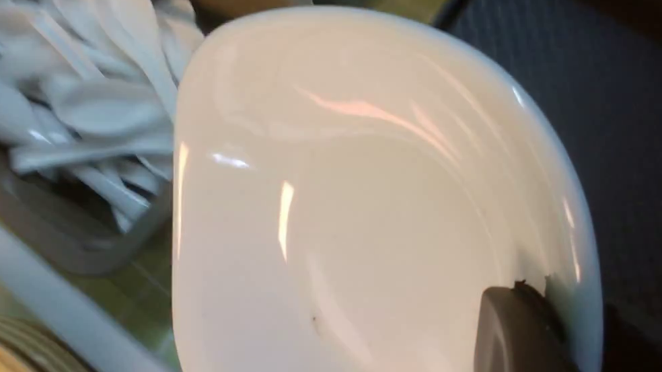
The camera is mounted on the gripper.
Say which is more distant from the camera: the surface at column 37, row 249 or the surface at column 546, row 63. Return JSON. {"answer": "surface at column 546, row 63"}
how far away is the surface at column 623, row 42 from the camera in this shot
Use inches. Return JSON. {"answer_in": 18.2}
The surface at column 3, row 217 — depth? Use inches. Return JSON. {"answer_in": 13.6}
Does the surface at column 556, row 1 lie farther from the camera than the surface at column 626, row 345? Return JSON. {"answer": true}
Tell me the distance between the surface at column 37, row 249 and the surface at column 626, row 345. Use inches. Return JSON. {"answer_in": 13.3}
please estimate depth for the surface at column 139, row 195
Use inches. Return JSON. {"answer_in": 17.4}
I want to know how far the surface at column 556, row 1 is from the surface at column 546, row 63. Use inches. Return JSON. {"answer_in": 2.2}
